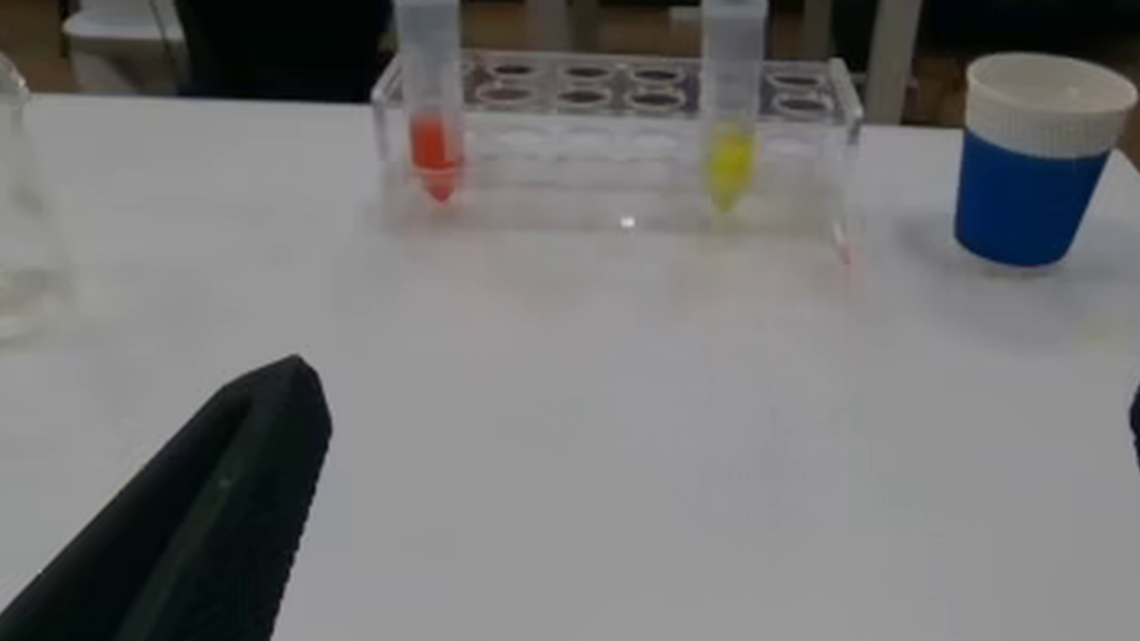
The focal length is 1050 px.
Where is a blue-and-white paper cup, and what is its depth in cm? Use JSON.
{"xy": [1028, 204], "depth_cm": 50.1}
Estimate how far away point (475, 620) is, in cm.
34.7
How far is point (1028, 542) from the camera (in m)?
0.383
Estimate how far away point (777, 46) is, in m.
3.094
